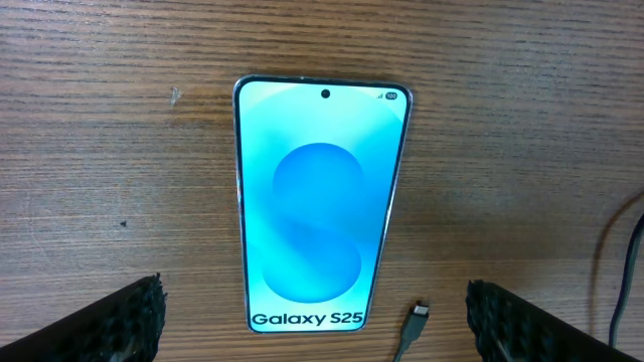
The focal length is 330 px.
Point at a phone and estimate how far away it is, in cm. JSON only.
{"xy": [320, 127], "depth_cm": 13.3}
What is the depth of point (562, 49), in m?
0.137
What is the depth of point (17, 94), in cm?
12.2
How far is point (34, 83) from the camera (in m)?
0.121
